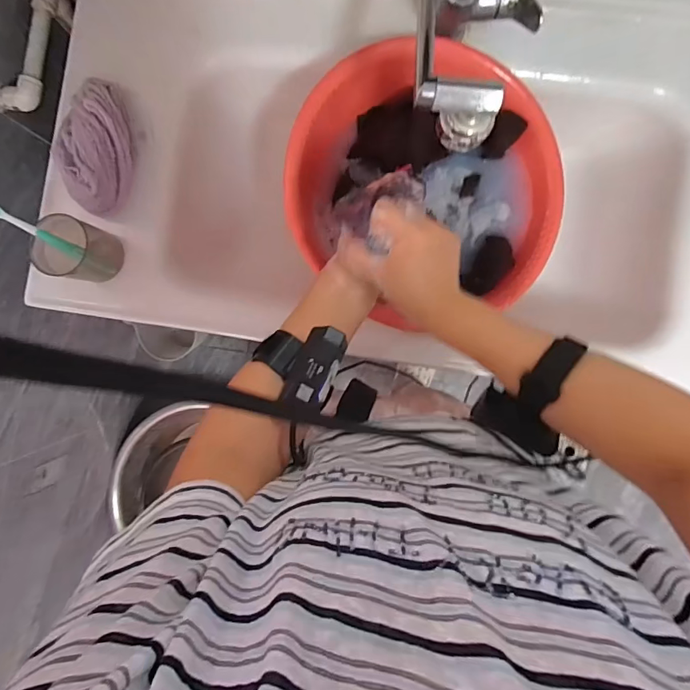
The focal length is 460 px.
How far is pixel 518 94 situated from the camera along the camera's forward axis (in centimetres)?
59.0

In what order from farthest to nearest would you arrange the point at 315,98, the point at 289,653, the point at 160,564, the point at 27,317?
the point at 27,317, the point at 315,98, the point at 160,564, the point at 289,653

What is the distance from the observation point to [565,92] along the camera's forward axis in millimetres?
595

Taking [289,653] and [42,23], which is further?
[42,23]

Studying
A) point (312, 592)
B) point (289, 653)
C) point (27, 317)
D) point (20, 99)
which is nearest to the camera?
point (289, 653)

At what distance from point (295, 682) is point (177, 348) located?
53.06 inches

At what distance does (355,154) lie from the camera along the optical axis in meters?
0.644

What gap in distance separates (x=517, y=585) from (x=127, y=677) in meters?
0.172

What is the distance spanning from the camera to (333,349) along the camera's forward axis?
1.214 feet

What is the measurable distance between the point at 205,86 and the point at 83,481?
42.92 inches

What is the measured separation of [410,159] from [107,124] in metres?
0.406

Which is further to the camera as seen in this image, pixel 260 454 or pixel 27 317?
pixel 27 317

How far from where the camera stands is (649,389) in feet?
1.120

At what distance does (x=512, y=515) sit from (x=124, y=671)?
0.654 feet

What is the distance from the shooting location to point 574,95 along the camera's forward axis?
0.597 m

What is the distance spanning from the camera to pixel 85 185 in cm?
52.0

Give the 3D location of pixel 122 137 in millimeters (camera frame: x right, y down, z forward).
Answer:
(-298, -277, 553)

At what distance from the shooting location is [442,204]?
641 mm

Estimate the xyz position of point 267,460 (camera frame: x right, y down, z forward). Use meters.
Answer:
(-0.067, 0.092, 0.382)

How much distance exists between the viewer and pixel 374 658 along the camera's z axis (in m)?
0.202

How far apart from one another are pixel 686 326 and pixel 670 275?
0.066 m

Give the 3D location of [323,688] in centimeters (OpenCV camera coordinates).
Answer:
(-1.0, 12.9, 18.9)

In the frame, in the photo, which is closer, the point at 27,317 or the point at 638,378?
the point at 638,378
